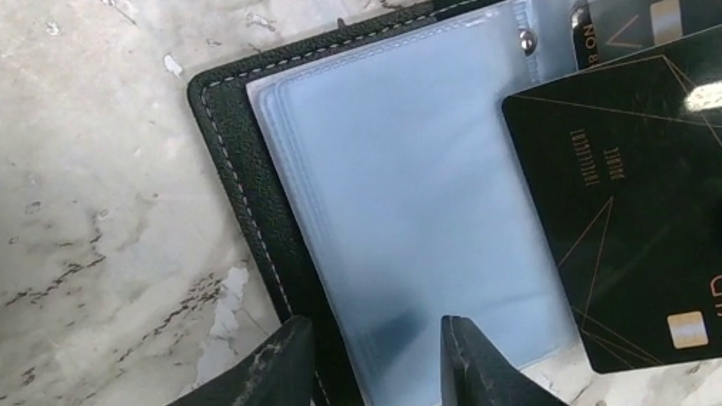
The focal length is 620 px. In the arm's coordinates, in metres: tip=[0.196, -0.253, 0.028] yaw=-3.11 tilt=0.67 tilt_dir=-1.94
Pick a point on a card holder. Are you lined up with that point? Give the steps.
Card holder: at (448, 40)
Spot straight below the gripper: (369, 315)
Offset right in the picture ≈ 0.020 m
Offset up in the picture ≈ 0.067 m
Picture right, in the arm's axes = (cos(yaw), sin(yaw)) = (cos(-3.11), sin(-3.11)) = (-1.000, -0.032)
Picture up, in the arm's axes = (-sin(yaw), cos(yaw)) = (0.032, -1.000)
Move = offset right × picture right + offset up × picture up = 0.020 × (-1.000, -0.032) + 0.067 × (0.032, -1.000) = (-0.018, -0.068) m
Target = tip + move = (0.196, -0.253) + (-0.018, -0.068) = (0.178, -0.321) m
Length of the move = √((-0.018)² + (-0.068)²) = 0.070 m
Lined up (within 0.02 m)? 0.070 ≥ 0.02, so no
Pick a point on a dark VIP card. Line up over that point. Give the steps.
Dark VIP card: at (642, 136)
Spot straight below the gripper: (369, 315)
Offset right in the picture ≈ 0.062 m
Offset up in the picture ≈ 0.045 m
Picture right, in the arm's axes = (cos(yaw), sin(yaw)) = (cos(-3.11), sin(-3.11)) = (-1.000, -0.032)
Picture up, in the arm's axes = (-sin(yaw), cos(yaw)) = (0.032, -1.000)
Move = offset right × picture right + offset up × picture up = 0.062 × (-1.000, -0.032) + 0.045 × (0.032, -1.000) = (-0.061, -0.047) m
Target = tip + move = (0.196, -0.253) + (-0.061, -0.047) = (0.135, -0.300) m
Length of the move = √((-0.061)² + (-0.047)²) = 0.077 m
Lined up to begin with (within 0.02 m)? 0.077 ≥ 0.02, so no
